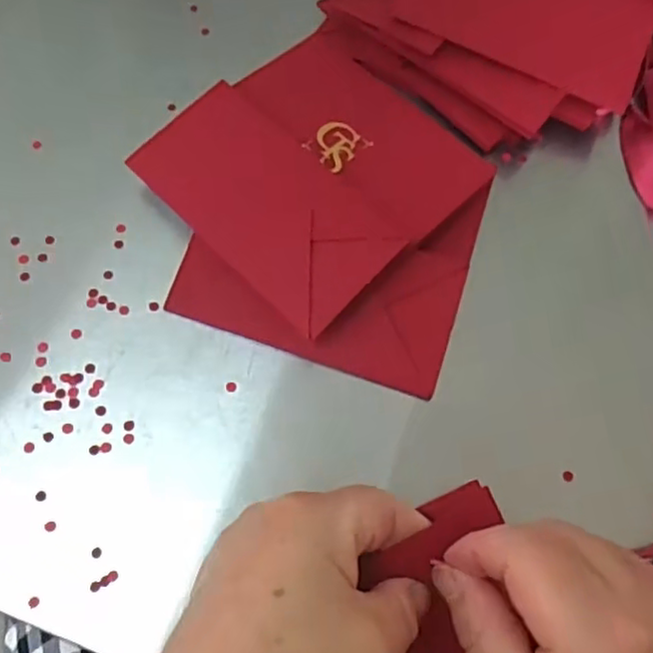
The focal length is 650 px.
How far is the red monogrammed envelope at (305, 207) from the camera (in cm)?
34.3
